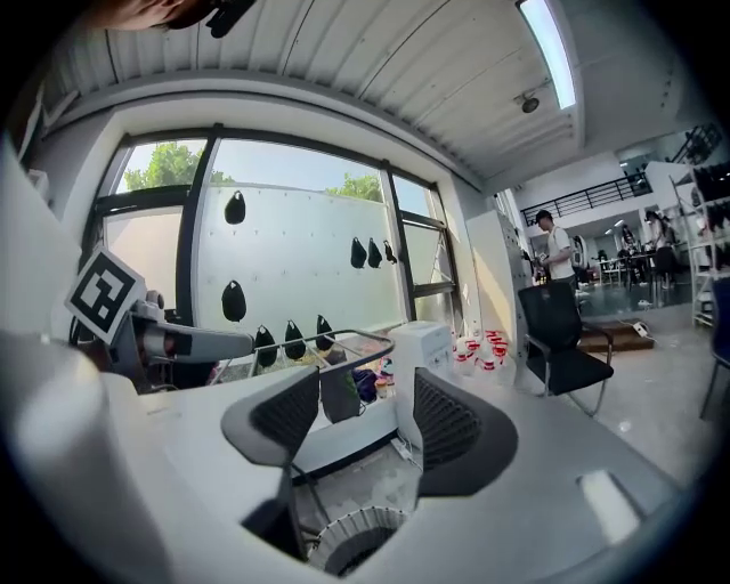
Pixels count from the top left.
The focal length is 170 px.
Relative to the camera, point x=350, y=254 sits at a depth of 1.4 metres.
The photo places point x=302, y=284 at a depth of 1.2 metres.
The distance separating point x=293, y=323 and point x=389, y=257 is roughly 1.0 metres.
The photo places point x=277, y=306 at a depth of 1.1 metres.
